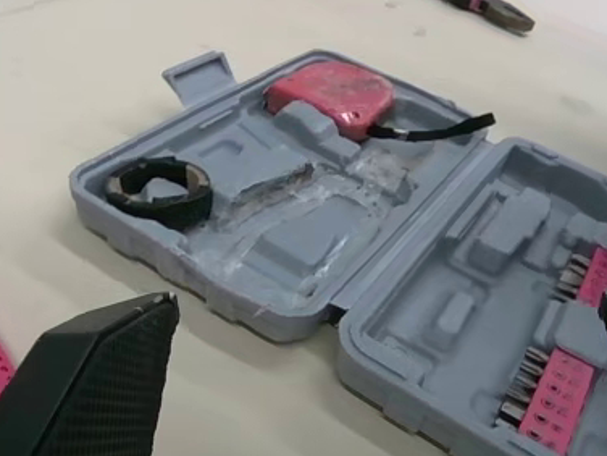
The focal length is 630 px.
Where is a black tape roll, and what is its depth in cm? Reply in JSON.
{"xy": [184, 211], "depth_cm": 25.6}
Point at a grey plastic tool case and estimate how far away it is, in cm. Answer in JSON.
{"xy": [438, 243], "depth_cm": 27.3}
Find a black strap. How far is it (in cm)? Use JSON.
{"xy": [381, 133], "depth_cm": 33.9}
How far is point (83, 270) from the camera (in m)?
0.24
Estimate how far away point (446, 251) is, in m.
0.27
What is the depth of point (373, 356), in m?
0.21
